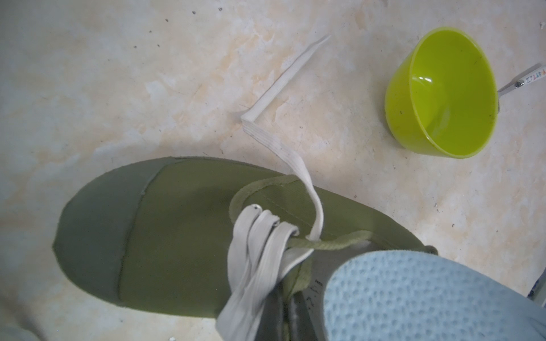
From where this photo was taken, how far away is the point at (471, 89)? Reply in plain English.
I'd say 7.5 in.
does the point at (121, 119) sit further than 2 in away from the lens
yep
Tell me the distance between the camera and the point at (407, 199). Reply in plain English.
The point at (407, 199) sits about 8.5 in away.
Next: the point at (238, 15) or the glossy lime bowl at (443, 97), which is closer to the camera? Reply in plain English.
The point at (238, 15), by the look of it.
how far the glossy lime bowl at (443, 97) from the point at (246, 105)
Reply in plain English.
Estimated: 8.4 in.
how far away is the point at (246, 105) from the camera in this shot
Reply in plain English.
I'd estimate 6.7 in.
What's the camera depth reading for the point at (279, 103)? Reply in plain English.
Roughly 7.0 in from the viewpoint.
